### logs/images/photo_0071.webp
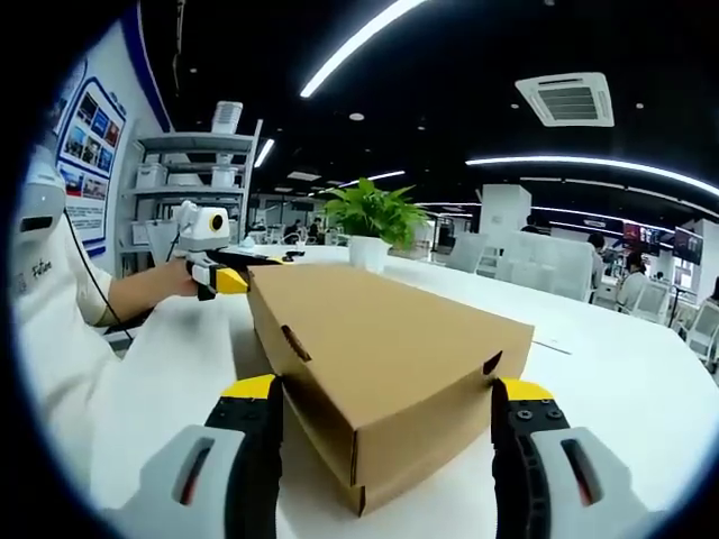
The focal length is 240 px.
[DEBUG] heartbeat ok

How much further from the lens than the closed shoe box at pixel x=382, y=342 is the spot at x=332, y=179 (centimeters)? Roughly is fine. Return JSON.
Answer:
{"value_cm": 532}
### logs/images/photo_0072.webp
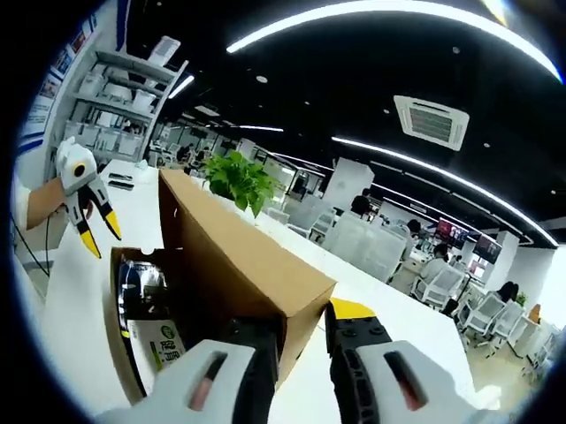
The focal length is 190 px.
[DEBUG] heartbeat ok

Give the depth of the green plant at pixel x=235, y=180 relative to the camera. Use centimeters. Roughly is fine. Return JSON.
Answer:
{"value_cm": 71}
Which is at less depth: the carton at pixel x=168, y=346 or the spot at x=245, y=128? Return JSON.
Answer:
{"value": "carton at pixel x=168, y=346"}
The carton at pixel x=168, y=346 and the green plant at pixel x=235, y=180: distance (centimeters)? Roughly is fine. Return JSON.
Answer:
{"value_cm": 66}
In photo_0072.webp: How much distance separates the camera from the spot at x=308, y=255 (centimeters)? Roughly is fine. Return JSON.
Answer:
{"value_cm": 87}
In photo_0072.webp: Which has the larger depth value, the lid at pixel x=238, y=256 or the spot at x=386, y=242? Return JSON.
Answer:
{"value": "spot at x=386, y=242"}
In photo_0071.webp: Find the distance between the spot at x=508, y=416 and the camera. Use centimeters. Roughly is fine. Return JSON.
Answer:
{"value_cm": 7}
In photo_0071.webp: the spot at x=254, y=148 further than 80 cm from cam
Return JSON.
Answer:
{"value": true}
